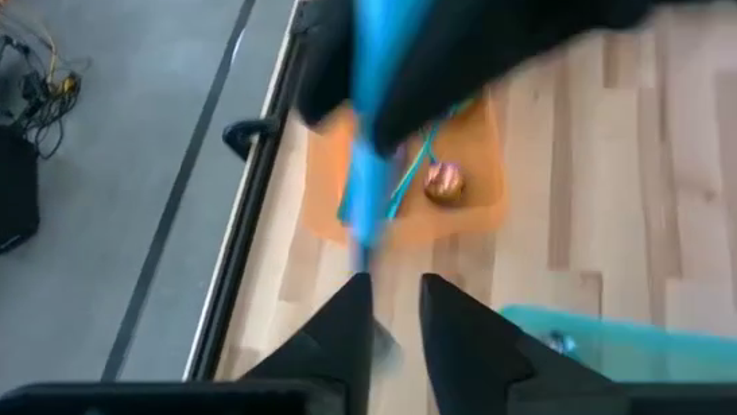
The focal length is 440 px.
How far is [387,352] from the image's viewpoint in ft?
1.33

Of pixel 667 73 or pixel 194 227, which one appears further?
pixel 194 227

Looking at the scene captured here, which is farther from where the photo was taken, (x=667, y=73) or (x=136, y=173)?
(x=136, y=173)

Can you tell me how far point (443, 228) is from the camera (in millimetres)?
435

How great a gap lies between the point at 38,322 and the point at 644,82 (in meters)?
2.35

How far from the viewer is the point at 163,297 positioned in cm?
168.5

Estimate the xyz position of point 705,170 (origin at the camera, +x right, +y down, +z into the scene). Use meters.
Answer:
(0.285, -0.031, 0.374)

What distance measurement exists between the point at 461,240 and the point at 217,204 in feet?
5.05

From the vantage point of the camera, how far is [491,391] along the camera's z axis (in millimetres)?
62

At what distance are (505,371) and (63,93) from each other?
317.2 cm

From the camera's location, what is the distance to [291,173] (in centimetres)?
52.8

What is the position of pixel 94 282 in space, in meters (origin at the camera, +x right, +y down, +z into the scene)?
(-1.195, 0.326, 1.852)

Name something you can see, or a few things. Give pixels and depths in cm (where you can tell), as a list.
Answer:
- orange tray (325, 200): 49.7 cm
- teal handle (364, 171)

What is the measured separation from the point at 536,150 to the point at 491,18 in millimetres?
379

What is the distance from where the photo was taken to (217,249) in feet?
5.53

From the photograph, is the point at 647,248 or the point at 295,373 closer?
the point at 295,373

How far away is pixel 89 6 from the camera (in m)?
2.89

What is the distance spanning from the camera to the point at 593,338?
353 mm
